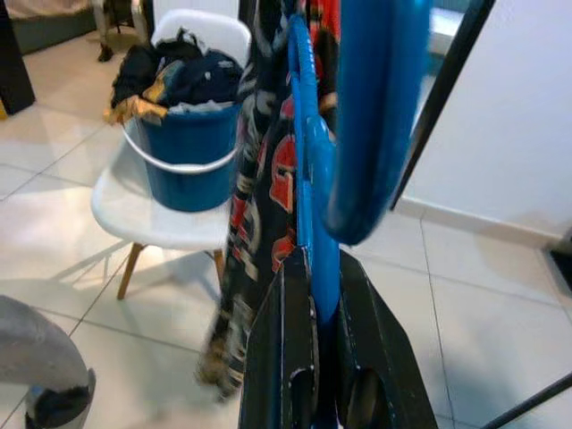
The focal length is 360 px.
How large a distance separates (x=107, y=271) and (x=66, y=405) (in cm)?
56.7

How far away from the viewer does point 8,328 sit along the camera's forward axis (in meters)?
0.47

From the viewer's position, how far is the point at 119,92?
2.499 ft

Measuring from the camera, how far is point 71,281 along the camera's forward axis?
1.08 m

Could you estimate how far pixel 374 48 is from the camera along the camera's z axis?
0.07 metres

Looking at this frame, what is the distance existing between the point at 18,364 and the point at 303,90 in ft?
1.93

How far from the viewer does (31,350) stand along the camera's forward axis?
50.0 cm

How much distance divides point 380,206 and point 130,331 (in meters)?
1.06

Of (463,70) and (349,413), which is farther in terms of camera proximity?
(463,70)

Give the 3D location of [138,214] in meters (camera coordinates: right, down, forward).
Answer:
(-0.359, 0.020, 0.870)

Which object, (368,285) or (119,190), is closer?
(368,285)

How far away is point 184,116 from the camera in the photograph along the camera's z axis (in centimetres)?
74.4

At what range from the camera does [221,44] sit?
93.3 centimetres

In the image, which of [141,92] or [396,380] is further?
[141,92]

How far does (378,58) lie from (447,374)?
44.15 inches

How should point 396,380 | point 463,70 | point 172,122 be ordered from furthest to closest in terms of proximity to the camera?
point 463,70, point 172,122, point 396,380

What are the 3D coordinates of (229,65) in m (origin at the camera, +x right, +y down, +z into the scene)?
(-0.133, -0.324, 0.834)

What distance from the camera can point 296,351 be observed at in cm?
6.4

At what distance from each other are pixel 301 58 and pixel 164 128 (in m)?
0.69

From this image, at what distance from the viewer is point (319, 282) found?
76 mm

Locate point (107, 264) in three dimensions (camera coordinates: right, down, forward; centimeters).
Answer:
(-57.3, 19.1, 114.5)

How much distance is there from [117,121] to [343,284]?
83.3 cm

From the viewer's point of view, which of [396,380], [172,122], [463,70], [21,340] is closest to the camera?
[396,380]
